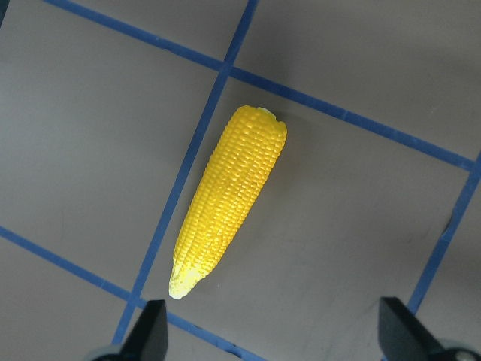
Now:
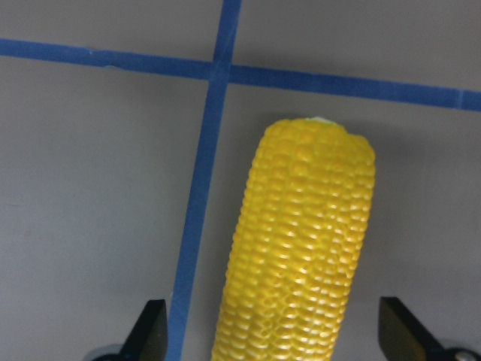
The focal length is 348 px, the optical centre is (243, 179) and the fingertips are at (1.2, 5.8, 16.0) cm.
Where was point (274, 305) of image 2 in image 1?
[220, 187]
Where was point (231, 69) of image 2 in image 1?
[232, 68]
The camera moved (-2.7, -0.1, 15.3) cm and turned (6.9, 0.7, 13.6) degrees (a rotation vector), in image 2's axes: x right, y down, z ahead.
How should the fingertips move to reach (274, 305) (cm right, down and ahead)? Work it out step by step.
Same point in image 1: (220, 187)
Lens distortion: small
With the camera's turn undone = (220, 187) rotated by (-6.9, -0.7, -13.6) degrees = (223, 235)
Parallax in y = 235 - 305 = -70 px
Pixels from centre = 235 - 179 = 56 px
Depth = (focal length · move down - pixels from centre · move ahead) / parallax = (348 · (-0.1) - 56 · 15.3) / (-70) = (-34.8 - 856.8) / (-70) = -891.6 / (-70) = 12.7 cm
Right of the camera = (x - centre x) · depth / focal length = (274 - 243) · 12.7 / 348 = 1.1 cm
Down from the camera = (y - centre y) · depth / focal length = (305 - 179) · 12.7 / 348 = 4.6 cm
Offset = (right, down, depth) - fingertips = (1.1, 4.6, 12.7) - (1.2, 5.8, 16.0) = (-0.1, -1.2, -3.3) cm
Is that point where the fingertips would close? maybe
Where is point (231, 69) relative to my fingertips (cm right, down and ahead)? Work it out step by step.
Same point in image 1: (232, 68)
Lens distortion: small
With the camera's turn undone = (232, 68) rotated by (-6.9, -0.7, -13.6) degrees = (208, 118)
Parallax in y = 118 - 69 = 49 px
Pixels from centre = 118 - 179 = -61 px
Depth = (focal length · move down - pixels from centre · move ahead) / parallax = (348 · (-0.1) - (-61) · 15.3) / 49 = (-34.8 - (-933.3)) / 49 = 898.5 / 49 = 18.3 cm
Right of the camera = (x - centre x) · depth / focal length = (231 - 243) · 18.3 / 348 = -0.6 cm
Down from the camera = (y - centre y) · depth / focal length = (69 - 179) · 18.3 / 348 = -5.8 cm
Offset = (right, down, depth) - fingertips = (-0.6, -5.8, 18.3) - (1.2, 5.8, 16.0) = (-1.8, -11.6, 2.3) cm
Is that point where the fingertips would close? no
